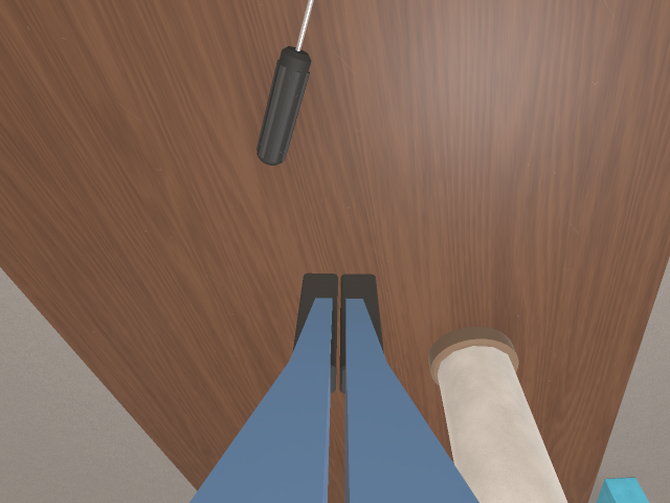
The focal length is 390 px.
Would you say the screwdriver @ (x=285, y=100) sits under 0.12 meters away from the camera? Write 1 for yes and 0 for no.

0

depth from camera for pixel (x=618, y=223)
A rough figure will do.

0.33 meters.

Can you tell how far pixel (x=138, y=167) is from the camera? A rough figure will do.

0.32 meters.

Judging by depth only, is pixel (x=606, y=33) nearer to the viewer than pixel (x=41, y=384)? Write 1 for yes and 0 for no.

1

The screwdriver @ (x=285, y=100) to pixel (x=606, y=33), how far? A rough figure will do.

0.21 meters.

How much distance separates the camera from pixel (x=164, y=476)? A rough figure will do.

2.17 meters.

What is the distance between the camera and pixel (x=126, y=15)? A rough figure will do.

0.26 meters.

How far are pixel (x=164, y=476) and pixel (x=41, y=384) from each other? A rough figure will do.

0.87 meters.

